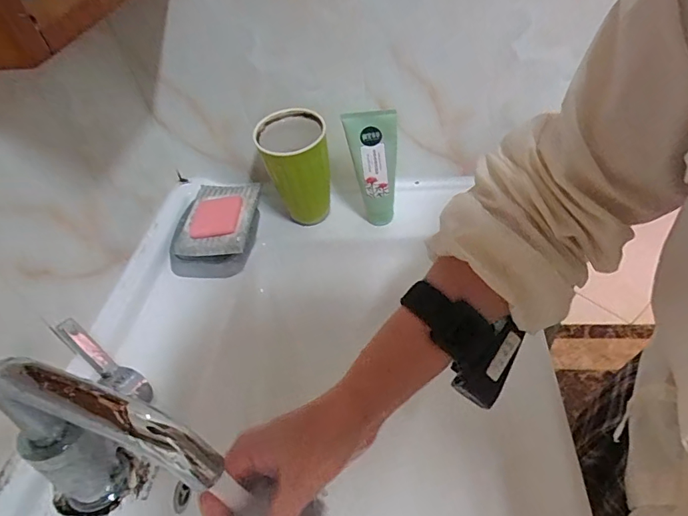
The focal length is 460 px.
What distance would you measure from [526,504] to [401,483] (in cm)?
12.0

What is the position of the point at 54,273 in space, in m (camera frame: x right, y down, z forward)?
(-0.261, 0.015, 0.430)

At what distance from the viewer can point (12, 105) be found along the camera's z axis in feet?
1.247

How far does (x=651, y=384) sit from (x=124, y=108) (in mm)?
590

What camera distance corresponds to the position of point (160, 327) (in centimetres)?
52.5

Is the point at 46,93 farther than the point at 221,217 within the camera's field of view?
No

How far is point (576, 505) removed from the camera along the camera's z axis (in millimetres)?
348

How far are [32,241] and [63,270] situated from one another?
41 mm

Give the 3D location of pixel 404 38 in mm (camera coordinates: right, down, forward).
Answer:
(68, -244, 506)

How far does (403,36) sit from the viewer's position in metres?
0.506

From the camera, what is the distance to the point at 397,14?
0.504 meters

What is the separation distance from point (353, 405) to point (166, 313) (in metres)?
0.322

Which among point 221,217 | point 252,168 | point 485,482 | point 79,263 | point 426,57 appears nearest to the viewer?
point 485,482

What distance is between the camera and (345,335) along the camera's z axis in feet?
1.869

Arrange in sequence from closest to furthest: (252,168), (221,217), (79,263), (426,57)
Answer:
(79,263) < (426,57) < (221,217) < (252,168)

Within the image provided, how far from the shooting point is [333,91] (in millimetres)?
551

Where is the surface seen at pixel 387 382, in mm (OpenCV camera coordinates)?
(29, 82, 300)

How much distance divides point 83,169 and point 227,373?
26.5cm

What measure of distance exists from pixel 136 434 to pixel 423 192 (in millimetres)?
464

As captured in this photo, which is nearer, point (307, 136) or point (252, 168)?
point (307, 136)

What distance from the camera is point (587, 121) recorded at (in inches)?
10.22

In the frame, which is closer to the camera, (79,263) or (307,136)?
(79,263)

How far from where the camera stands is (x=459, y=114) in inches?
21.61
